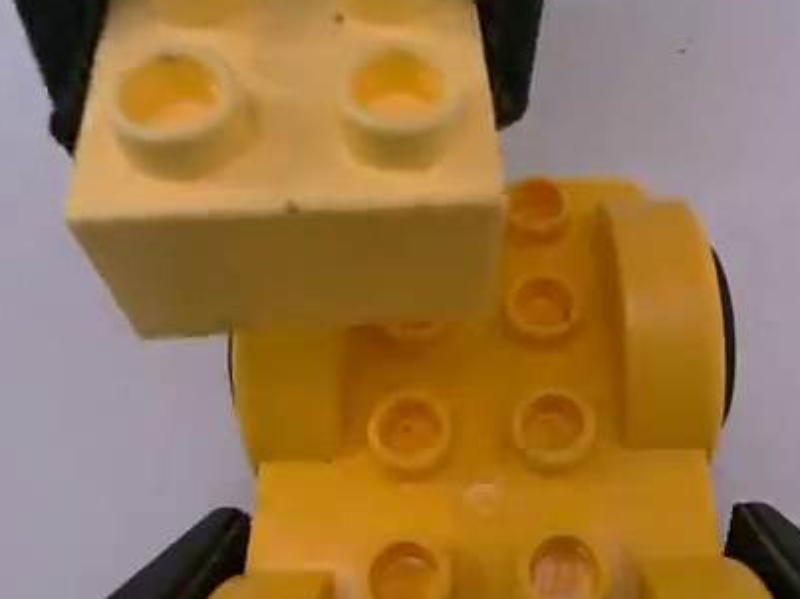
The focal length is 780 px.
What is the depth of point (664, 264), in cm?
8.6
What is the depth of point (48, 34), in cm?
6.3
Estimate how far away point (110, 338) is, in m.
0.120
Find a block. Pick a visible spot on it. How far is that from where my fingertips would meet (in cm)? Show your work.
Where the fingertips would meet: pixel (502, 552), depth ≈ 9.5 cm
Block: pixel (288, 167), depth ≈ 5.7 cm
Ahead = object depth - fingertip depth = 5.7 - 9.5 = -3.8 cm
Right of the fingertips ≈ -1.6 cm
Down from the fingertips ≈ -4.2 cm
Distance = sqrt(ahead^2 + right^2 + down^2) = sqrt((-3.8)^2 + (-1.6)^2 + (-4.2)^2) = 5.9 cm
